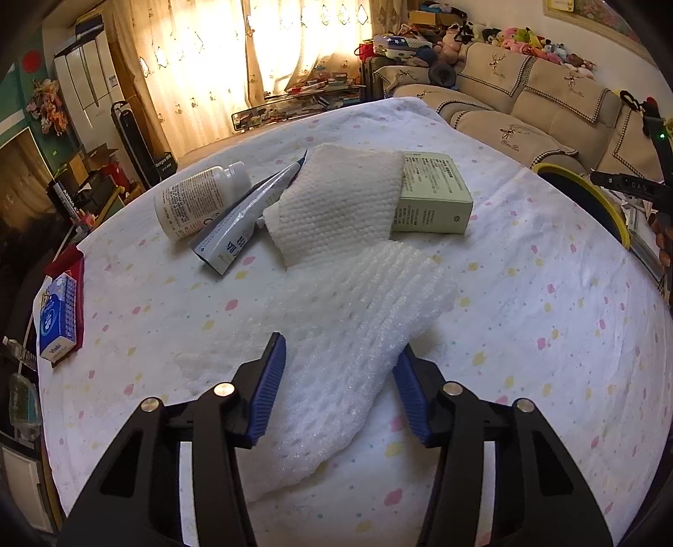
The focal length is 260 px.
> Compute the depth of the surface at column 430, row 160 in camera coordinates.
Around 18.4 centimeters.
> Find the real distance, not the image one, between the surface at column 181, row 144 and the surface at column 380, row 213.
Close to 271.4 centimeters.
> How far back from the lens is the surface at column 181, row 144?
The camera is 198.6 centimeters from the surface at column 181, row 144.
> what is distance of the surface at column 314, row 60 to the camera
Looks like 187.7 centimeters.
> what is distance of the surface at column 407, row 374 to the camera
Roughly 9.1 centimeters.
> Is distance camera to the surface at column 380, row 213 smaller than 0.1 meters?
no
